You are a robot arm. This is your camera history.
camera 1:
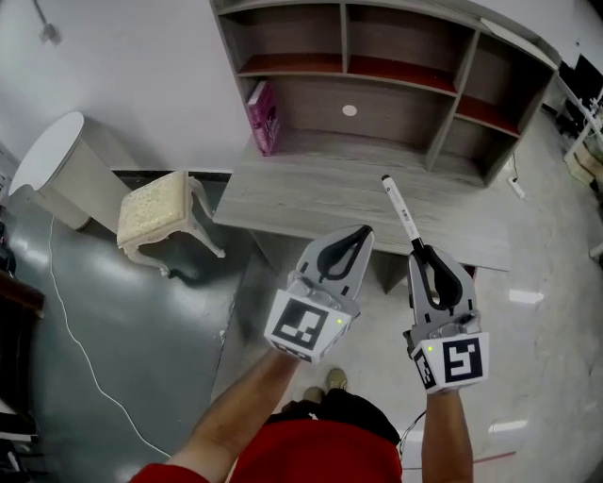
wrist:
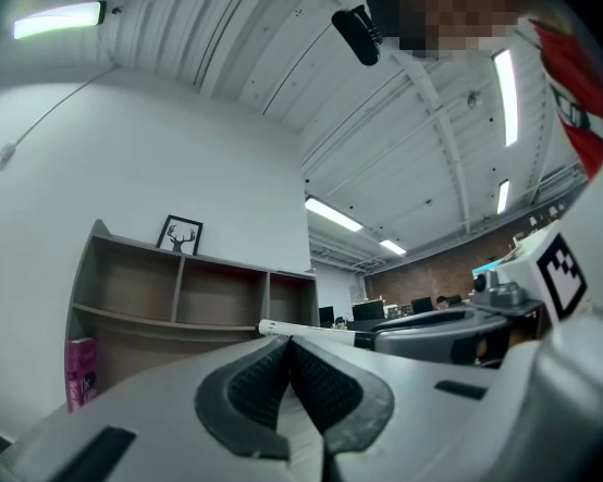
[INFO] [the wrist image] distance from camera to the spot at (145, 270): 1.4 feet
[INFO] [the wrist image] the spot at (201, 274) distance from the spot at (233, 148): 2.8 feet
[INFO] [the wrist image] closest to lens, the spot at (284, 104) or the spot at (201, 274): the spot at (201, 274)
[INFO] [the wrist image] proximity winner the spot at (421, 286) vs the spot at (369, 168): the spot at (369, 168)
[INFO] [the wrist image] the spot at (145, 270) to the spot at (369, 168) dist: 8.2 feet
